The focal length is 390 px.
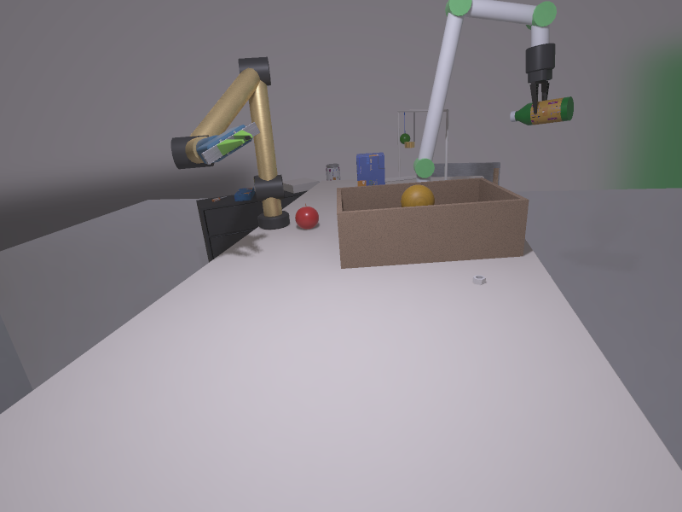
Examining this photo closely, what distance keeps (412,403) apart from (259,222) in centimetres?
80.6

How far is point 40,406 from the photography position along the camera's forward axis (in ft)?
1.554

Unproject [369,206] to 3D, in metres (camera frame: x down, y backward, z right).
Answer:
(-0.131, -1.020, 0.075)

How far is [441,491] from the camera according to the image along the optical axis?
1.100 feet

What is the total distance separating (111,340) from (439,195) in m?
0.793

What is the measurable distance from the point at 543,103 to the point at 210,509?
3.783 ft

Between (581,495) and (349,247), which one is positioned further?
(349,247)

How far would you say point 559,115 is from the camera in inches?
40.18

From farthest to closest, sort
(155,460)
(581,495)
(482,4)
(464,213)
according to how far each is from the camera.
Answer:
(482,4), (464,213), (155,460), (581,495)

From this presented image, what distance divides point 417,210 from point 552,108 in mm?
566

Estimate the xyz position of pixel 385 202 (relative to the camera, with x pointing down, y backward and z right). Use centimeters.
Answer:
(-14.0, -101.7, 11.7)

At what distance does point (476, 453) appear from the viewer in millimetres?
368

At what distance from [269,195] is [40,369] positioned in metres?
1.888

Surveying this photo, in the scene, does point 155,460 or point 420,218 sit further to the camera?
point 420,218

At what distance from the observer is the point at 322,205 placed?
136.2 centimetres

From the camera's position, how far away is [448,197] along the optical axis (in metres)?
1.014

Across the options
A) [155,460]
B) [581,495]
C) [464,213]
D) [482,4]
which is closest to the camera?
[581,495]

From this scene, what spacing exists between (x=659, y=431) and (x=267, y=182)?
1663 mm

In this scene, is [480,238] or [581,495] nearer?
[581,495]

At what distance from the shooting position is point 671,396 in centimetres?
159.0

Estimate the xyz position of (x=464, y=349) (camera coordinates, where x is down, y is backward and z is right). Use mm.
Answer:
(126, -522, 166)

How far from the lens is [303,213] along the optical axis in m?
1.066

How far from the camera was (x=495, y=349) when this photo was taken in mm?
518
